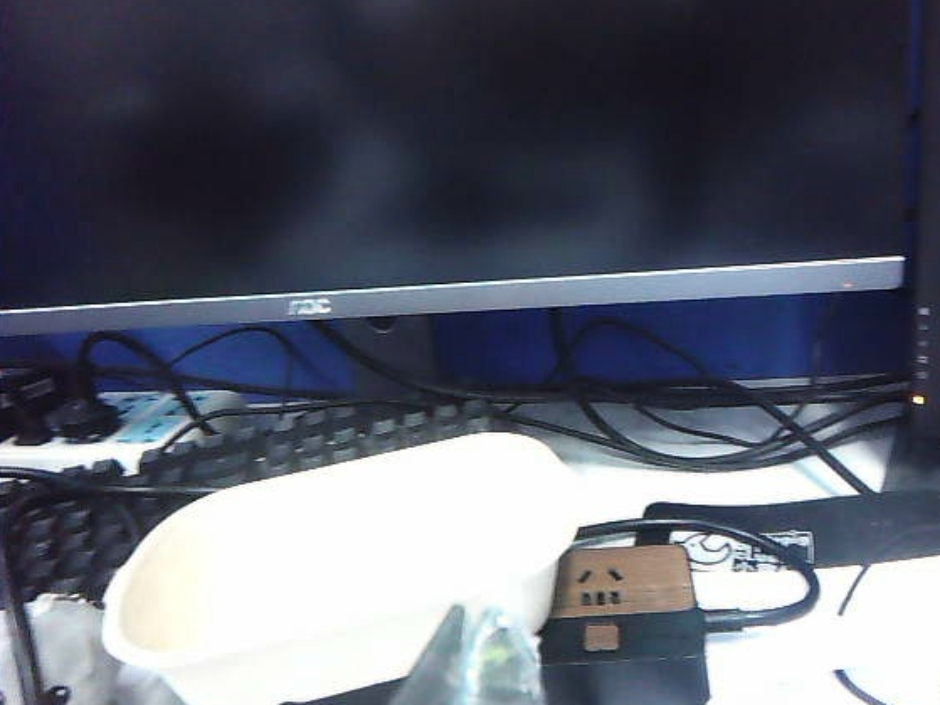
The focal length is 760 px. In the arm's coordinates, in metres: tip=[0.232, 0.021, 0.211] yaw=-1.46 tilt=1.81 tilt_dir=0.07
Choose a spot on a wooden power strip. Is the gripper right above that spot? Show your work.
Wooden power strip: at (623, 591)
Spot straight below the gripper: below the picture
Offset right in the picture ~ 0.021 m
Offset up in the picture ~ 0.207 m
Picture right, in the arm's axes = (cos(yaw), sin(yaw)) = (cos(-1.46), sin(-1.46)) = (0.111, -0.994)
Picture up, in the arm's axes = (-sin(yaw), cos(yaw)) = (0.994, 0.111)
Move = offset right * picture right + offset up * picture up = 0.021 * (0.111, -0.994) + 0.207 * (0.994, 0.111) = (0.208, 0.002) m
Goal = tip + move = (0.232, 0.021) + (0.208, 0.002) = (0.440, 0.023) m
Length of the move = sqrt(0.208**2 + 0.002**2) = 0.208 m
Lined up (within 0.02 m)? 0.208 >= 0.02, so no
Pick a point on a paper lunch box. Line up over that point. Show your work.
Paper lunch box: at (318, 588)
Spot straight below the gripper: below the picture
Offset right in the picture ~ -0.122 m
Offset up in the picture ~ 0.226 m
Picture right, in the arm's axes = (cos(yaw), sin(yaw)) = (cos(-1.46), sin(-1.46)) = (0.111, -0.994)
Picture up, in the arm's axes = (-sin(yaw), cos(yaw)) = (0.994, 0.111)
Move = offset right * picture right + offset up * picture up = -0.122 * (0.111, -0.994) + 0.226 * (0.994, 0.111) = (0.211, 0.146) m
Goal = tip + move = (0.232, 0.021) + (0.211, 0.146) = (0.443, 0.167) m
Length of the move = sqrt(0.211**2 + 0.146**2) = 0.257 m
Lined up before moving (within 0.02 m)? 0.257 >= 0.02, so no
